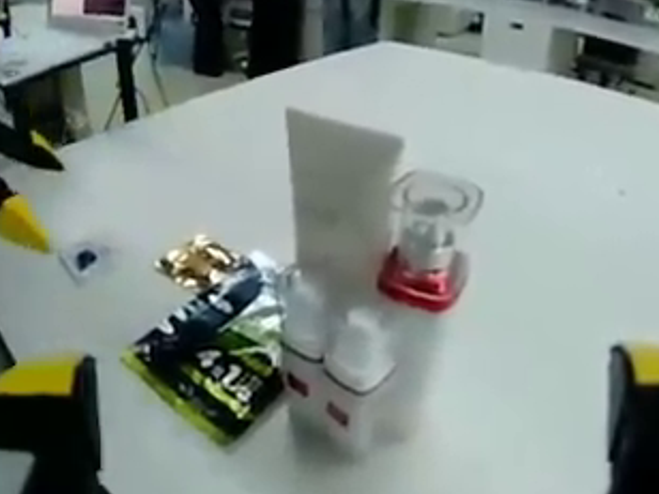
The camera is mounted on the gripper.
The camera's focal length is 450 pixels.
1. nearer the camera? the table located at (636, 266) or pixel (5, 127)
Pixel (5, 127).
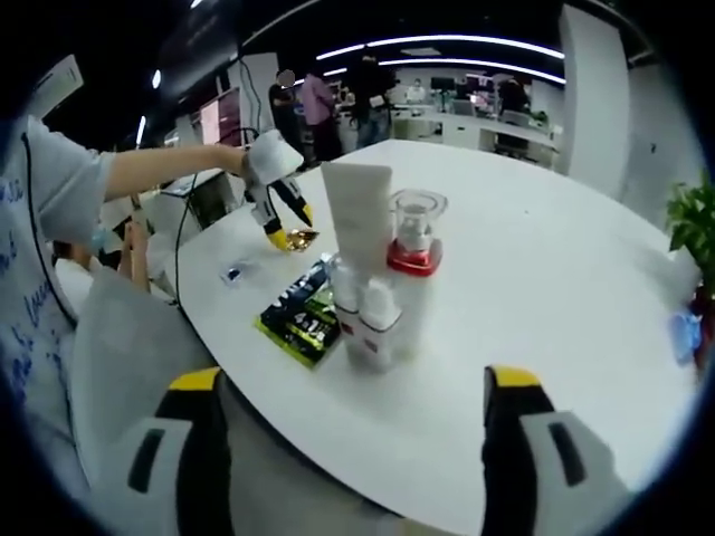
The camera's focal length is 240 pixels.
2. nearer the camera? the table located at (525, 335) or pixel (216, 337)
The table located at (525, 335).
